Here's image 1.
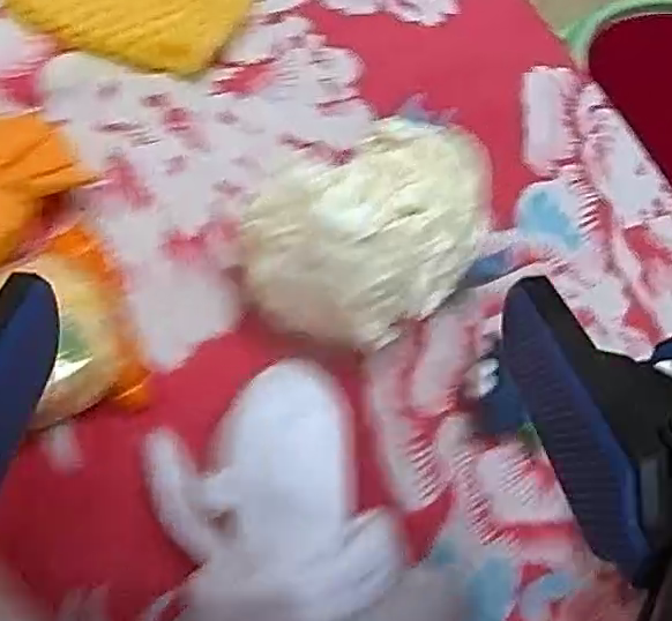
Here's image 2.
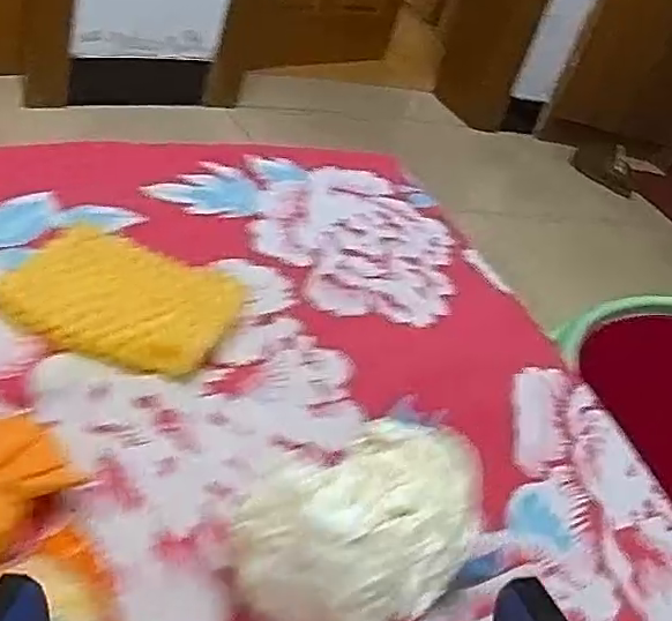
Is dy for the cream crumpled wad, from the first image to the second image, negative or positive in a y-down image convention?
positive
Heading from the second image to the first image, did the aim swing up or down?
down
